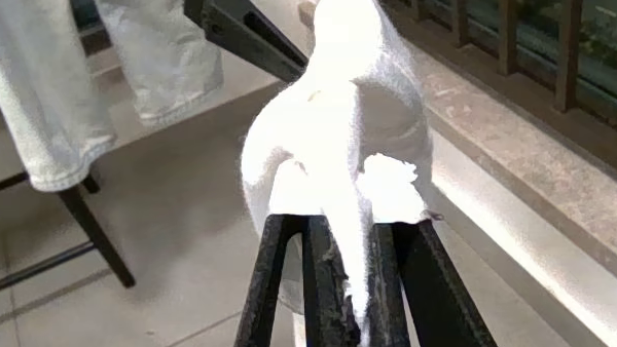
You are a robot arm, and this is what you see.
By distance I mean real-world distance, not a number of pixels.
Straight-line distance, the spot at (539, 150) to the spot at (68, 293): 0.96 m.
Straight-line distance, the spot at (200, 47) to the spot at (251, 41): 0.67 m.
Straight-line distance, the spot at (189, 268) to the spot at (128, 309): 0.15 m.
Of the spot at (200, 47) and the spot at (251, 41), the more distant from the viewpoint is the spot at (200, 47).
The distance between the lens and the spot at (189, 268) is 1.36 m.
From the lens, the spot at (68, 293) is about 1.37 m away.
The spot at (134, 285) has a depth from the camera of 1.35 m.
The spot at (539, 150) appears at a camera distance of 1.02 m.
